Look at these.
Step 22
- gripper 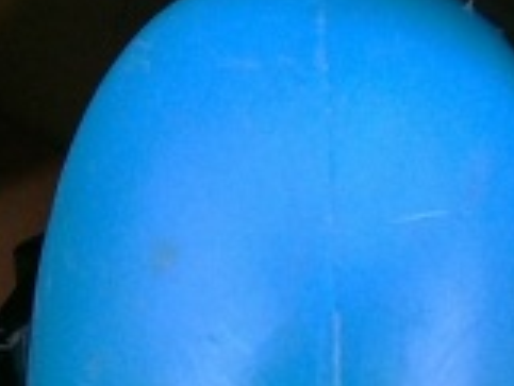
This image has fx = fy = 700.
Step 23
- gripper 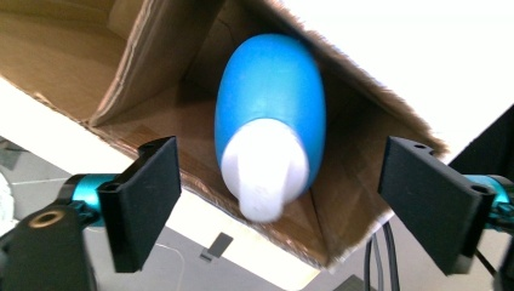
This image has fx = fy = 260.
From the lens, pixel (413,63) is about 26.1 centimeters away.
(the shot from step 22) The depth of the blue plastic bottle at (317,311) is 6.2 centimeters.
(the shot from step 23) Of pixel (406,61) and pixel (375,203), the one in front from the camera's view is pixel (375,203).
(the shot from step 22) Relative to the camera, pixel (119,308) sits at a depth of 6.4 centimeters.
